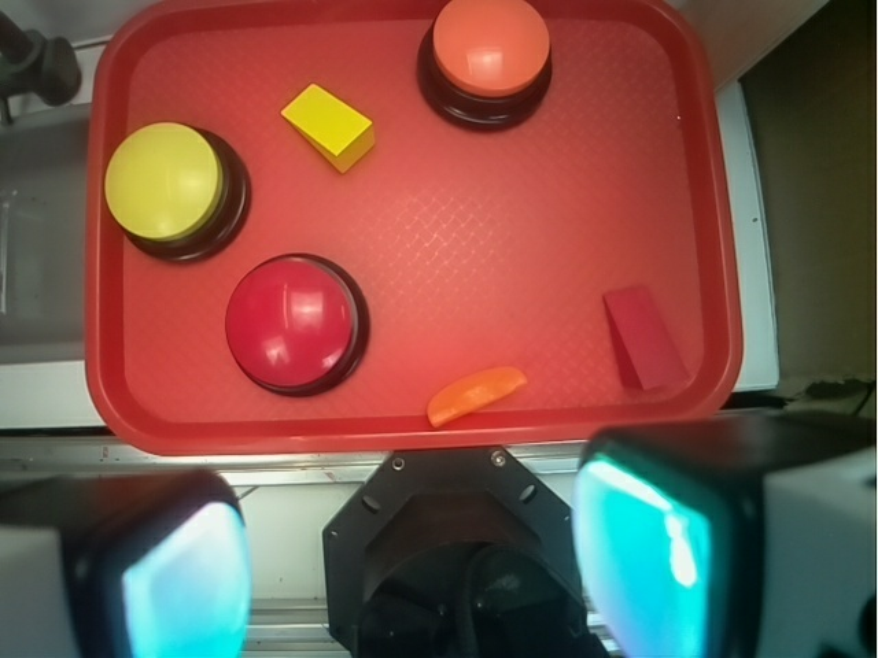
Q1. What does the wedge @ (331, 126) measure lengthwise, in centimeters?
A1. I'd guess 5.9 centimeters.

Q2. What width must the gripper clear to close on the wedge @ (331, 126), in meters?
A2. Something like 0.035 meters.

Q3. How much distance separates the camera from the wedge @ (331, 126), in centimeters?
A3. 28.5 centimeters, roughly.

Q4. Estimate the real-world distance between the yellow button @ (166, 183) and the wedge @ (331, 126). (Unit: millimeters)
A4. I get 107 millimeters.

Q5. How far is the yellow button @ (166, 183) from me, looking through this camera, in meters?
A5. The depth is 0.265 meters.

